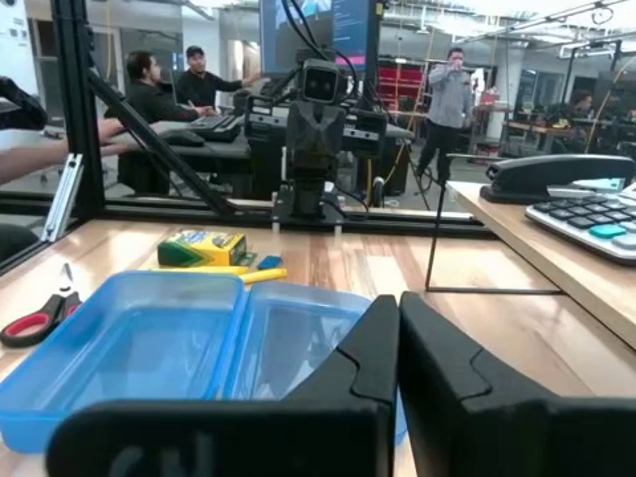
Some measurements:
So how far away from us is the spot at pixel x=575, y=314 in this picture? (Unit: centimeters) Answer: 50.7
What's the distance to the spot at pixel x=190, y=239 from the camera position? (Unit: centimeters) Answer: 59.2
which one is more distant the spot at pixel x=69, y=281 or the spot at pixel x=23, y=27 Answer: spot at pixel x=23, y=27
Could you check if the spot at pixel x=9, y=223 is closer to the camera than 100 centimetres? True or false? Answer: true
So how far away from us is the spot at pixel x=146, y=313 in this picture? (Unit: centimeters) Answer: 45.7
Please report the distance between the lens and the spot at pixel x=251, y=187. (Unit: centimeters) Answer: 108.4
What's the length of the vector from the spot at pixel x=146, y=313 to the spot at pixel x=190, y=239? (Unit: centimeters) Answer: 15.5
